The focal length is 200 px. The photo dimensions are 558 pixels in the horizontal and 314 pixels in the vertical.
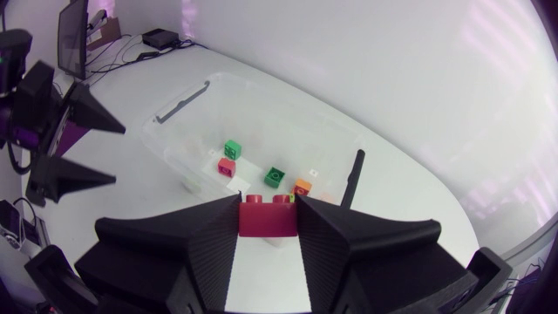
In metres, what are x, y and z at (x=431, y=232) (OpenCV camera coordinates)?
(0.043, 0.023, 0.037)

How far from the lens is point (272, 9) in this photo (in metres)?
0.527

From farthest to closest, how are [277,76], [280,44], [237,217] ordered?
[277,76] > [280,44] > [237,217]

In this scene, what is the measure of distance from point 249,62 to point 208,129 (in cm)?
45.0

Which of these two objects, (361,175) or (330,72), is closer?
(361,175)

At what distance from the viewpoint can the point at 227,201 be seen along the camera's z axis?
0.085 meters

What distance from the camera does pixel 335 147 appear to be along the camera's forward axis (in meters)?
0.308

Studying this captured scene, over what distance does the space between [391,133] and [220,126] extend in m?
0.502

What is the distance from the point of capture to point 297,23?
51.5 centimetres

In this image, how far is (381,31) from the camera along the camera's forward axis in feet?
1.276

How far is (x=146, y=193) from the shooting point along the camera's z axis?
348 millimetres

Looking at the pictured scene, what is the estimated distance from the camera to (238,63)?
2.371 ft

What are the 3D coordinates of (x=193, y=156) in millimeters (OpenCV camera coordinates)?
(-154, 19, 377)

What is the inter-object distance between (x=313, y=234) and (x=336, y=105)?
0.604 metres

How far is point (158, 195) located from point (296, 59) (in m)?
0.556

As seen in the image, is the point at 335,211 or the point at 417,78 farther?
the point at 417,78

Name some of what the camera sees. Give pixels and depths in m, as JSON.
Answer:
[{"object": "red brick", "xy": [267, 214], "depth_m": 0.098}]

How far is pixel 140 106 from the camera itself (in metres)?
0.508
